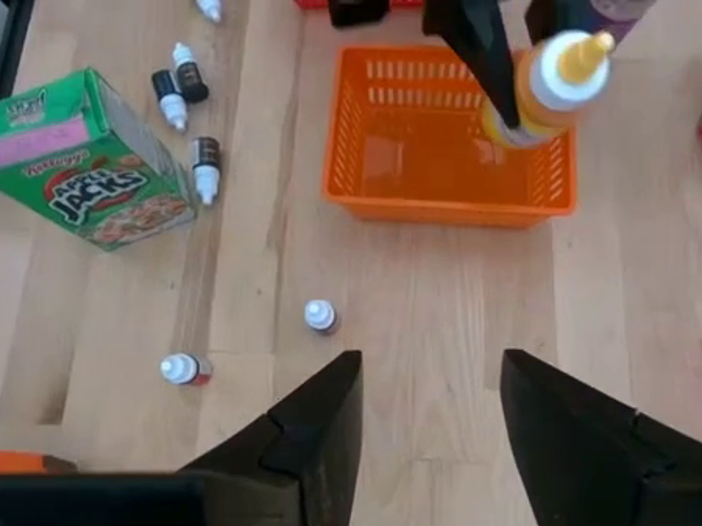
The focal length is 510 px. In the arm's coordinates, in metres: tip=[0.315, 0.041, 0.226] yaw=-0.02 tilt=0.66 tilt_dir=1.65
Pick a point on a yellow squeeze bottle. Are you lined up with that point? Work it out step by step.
Yellow squeeze bottle: pixel (560, 75)
Going straight down, the gripper lands at: (426, 417)
Error right in the image ≈ 0.057 m
Error up in the image ≈ 0.125 m
Image right, in the arm's axes = (cos(yaw), sin(yaw)) = (cos(-0.02), sin(-0.02)) = (1.000, -0.020)
Image up, in the arm's axes = (-sin(yaw), cos(yaw)) = (0.020, 1.000)
Move = error right × image right + error up × image up = 0.057 × (1.000, -0.020) + 0.125 × (0.020, 1.000) = (0.060, 0.124) m
Goal = tip + move = (0.315, 0.041) + (0.060, 0.124) = (0.375, 0.165) m
Length of the move = √(0.060² + 0.124²) = 0.138 m
Lined up (within 0.02 m)? 0.138 ≥ 0.02, so no
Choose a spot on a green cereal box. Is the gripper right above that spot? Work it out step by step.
Green cereal box: pixel (61, 149)
Going straight down, the gripper lands at: (426, 417)
Error right in the image ≈ -0.181 m
Error up in the image ≈ 0.125 m
Image right, in the arm's axes = (cos(yaw), sin(yaw)) = (cos(-0.02), sin(-0.02)) = (1.000, -0.020)
Image up, in the arm's axes = (-sin(yaw), cos(yaw)) = (0.020, 1.000)
Move = error right × image right + error up × image up = -0.181 × (1.000, -0.020) + 0.125 × (0.020, 1.000) = (-0.178, 0.129) m
Goal = tip + move = (0.315, 0.041) + (-0.178, 0.129) = (0.137, 0.170) m
Length of the move = √((-0.178)² + 0.129²) = 0.220 m
Lined up (within 0.02 m)? 0.220 ≥ 0.02, so no
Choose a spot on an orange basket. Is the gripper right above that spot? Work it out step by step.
Orange basket: pixel (415, 166)
Going straight down, the gripper lands at: (426, 417)
Error right in the image ≈ -0.004 m
Error up in the image ≈ 0.177 m
Image right, in the arm's axes = (cos(yaw), sin(yaw)) = (cos(-0.02), sin(-0.02)) = (1.000, -0.020)
Image up, in the arm's axes = (-sin(yaw), cos(yaw)) = (0.020, 1.000)
Move = error right × image right + error up × image up = -0.004 × (1.000, -0.020) + 0.177 × (0.020, 1.000) = (0.000, 0.177) m
Goal = tip + move = (0.315, 0.041) + (0.000, 0.177) = (0.315, 0.218) m
Length of the move = √(0.000² + 0.177²) = 0.177 m
Lined up (within 0.02 m)? 0.177 ≥ 0.02, so no
